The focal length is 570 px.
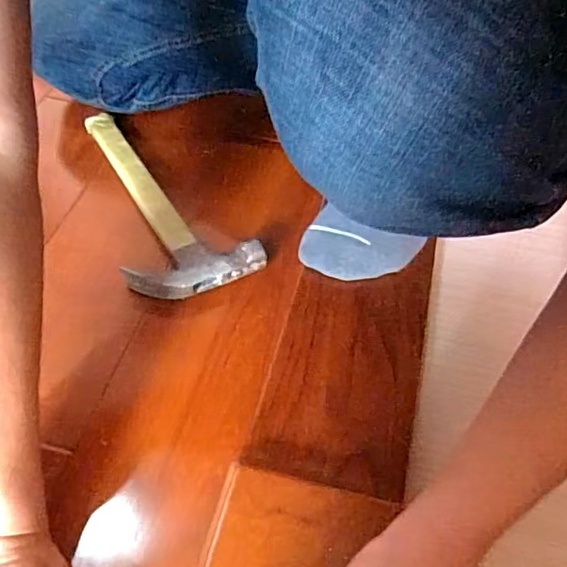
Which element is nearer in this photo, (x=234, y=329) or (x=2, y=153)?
(x=2, y=153)

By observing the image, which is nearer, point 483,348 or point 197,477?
point 197,477

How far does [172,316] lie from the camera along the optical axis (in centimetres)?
51.6

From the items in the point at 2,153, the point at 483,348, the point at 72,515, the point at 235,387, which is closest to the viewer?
the point at 2,153

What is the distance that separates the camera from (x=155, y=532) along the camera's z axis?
0.396 meters

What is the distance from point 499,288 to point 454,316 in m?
0.058

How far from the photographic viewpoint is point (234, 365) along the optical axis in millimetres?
485

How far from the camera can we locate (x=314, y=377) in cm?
48.2

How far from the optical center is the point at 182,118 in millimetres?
691

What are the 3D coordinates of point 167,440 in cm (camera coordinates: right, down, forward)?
(-8.9, 12.0, 43.7)

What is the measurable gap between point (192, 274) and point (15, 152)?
21.7 centimetres

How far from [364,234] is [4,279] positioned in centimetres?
33.0

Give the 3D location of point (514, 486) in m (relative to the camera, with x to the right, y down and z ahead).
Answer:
(0.135, 0.118, 0.332)

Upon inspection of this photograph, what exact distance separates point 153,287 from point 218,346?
3.22 inches

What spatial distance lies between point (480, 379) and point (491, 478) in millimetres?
171

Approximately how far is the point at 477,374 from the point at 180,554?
0.938ft

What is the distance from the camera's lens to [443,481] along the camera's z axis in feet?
1.125

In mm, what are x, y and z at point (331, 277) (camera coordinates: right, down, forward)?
(46, -6, 546)

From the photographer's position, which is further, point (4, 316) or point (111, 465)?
point (111, 465)

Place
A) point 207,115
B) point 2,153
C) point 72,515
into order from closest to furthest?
point 2,153
point 72,515
point 207,115

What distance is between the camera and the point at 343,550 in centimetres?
37.3

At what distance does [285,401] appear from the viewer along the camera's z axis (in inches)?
18.24

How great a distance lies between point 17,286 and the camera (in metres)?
0.325
